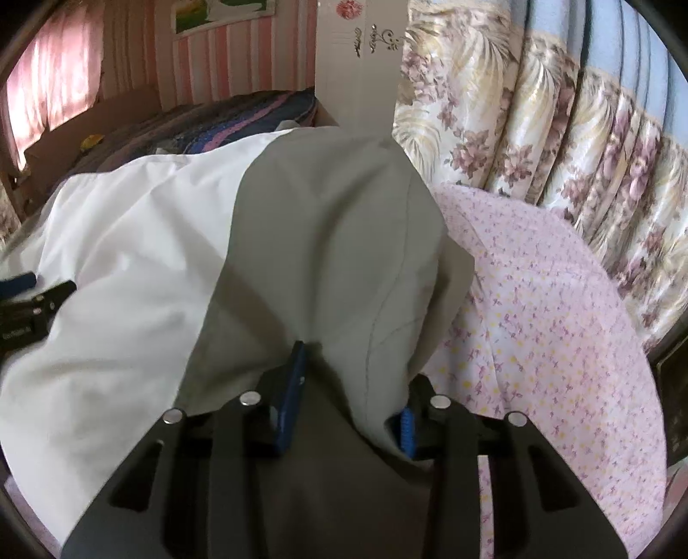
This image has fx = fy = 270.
distance camera to the pink floral sheet near (538,327)	14.9 cm
distance camera to point (321,111)	197.3 cm
distance camera to point (271,102)	169.8 cm
distance camera to point (323,182)	12.7 cm
distance camera to point (549,136)	22.1 cm
distance camera to point (459,324)	14.9 cm
